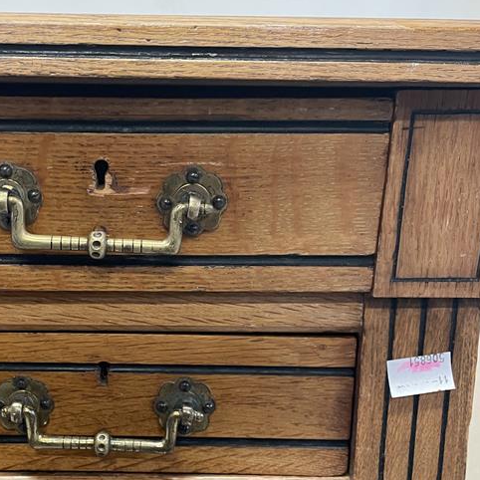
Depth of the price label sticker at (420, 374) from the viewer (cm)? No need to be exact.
Close to 64 centimetres.

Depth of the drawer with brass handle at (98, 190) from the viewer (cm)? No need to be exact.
Close to 61 centimetres.

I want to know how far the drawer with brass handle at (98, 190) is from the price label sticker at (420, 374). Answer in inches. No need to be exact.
Best guess: 9 inches.

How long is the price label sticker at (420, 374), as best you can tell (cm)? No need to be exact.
About 4 centimetres, I think.

